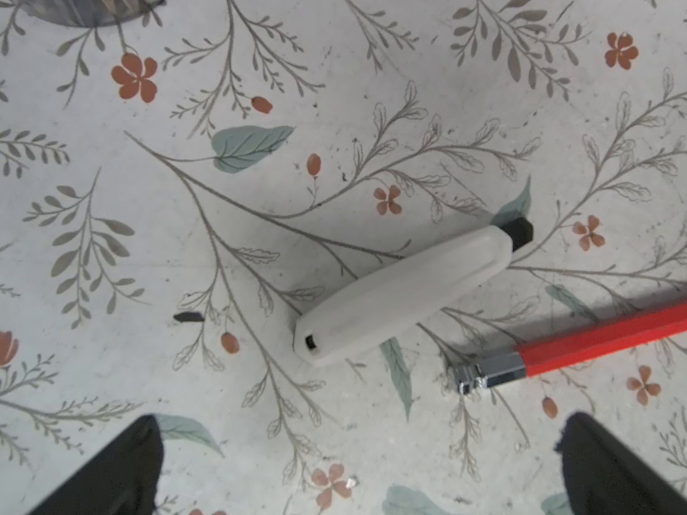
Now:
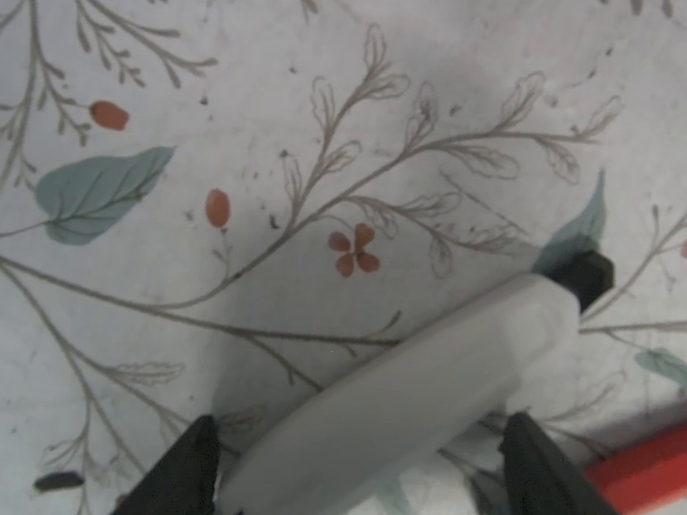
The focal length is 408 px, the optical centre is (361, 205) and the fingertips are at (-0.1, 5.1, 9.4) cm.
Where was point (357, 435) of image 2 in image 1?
[383, 297]
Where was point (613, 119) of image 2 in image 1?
[536, 149]
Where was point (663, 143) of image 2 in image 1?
[563, 166]
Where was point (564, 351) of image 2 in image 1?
[503, 269]
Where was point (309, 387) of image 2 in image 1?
[351, 278]
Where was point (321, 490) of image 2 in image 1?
[359, 327]
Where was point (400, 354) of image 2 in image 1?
[407, 261]
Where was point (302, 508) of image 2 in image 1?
[347, 336]
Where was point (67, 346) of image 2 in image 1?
[212, 232]
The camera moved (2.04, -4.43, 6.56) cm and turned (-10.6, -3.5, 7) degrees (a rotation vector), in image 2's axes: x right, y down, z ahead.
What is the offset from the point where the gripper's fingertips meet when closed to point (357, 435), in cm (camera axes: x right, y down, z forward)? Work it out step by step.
Same point in image 1: (383, 297)
Lens distortion: small
Without the rotation = (383, 297) rotated by (10.6, 3.5, -7) degrees = (414, 216)
Disparity in y = 216 - 435 = -219 px
Pixels from centre = 216 - 205 = 11 px
Depth = (focal length × move down - pixels from centre × move ahead) / disparity = (408 × (-4.43) - 11 × 6.56) / (-219) = (-1807.44 - 72.16) / (-219) = -1879.6 / (-219) = 8.6 cm
Right of the camera ≈ -0.1 cm
Down from the camera ≈ 4.5 cm
From the fingertips = (right, down, depth) - fingertips = (-0.1, 4.5, 8.6) - (-0.1, 5.1, 9.4) = (0.0, -0.6, -0.8) cm
Between the fingers? yes
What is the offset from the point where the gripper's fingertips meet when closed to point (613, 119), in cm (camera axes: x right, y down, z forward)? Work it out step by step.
Same point in image 1: (536, 149)
Lens distortion: small
Without the rotation = (536, 149) rotated by (10.6, 3.5, -7) degrees = (562, 42)
Disparity in y = 42 - 119 = -77 px
Pixels from centre = 42 - 205 = -163 px
Depth = (focal length × move down - pixels from centre × move ahead) / disparity = (408 × (-4.43) - (-163) × 6.56) / (-77) = (-1807.44 - (-1069.28)) / (-77) = -738.16 / (-77) = 9.6 cm
Right of the camera = (x - centre x) × depth / focal length = (613 - 361) × 9.6 / 408 = 5.9 cm
Down from the camera = (y - centre y) × depth / focal length = (119 - 205) × 9.6 / 408 = -2.0 cm
From the fingertips = (right, down, depth) - fingertips = (5.9, -2.0, 9.6) - (-0.1, 5.1, 9.4) = (6.0, -7.1, 0.2) cm
Between the fingers? no
